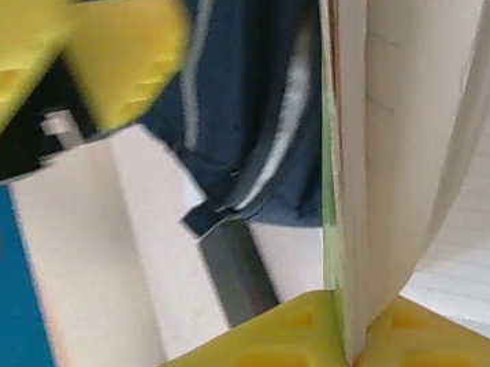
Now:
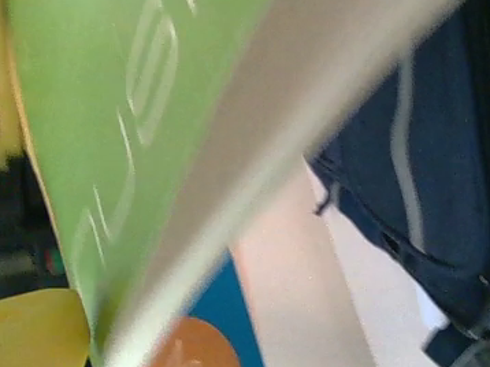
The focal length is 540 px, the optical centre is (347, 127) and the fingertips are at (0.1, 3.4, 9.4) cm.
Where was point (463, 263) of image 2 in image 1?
[221, 161]
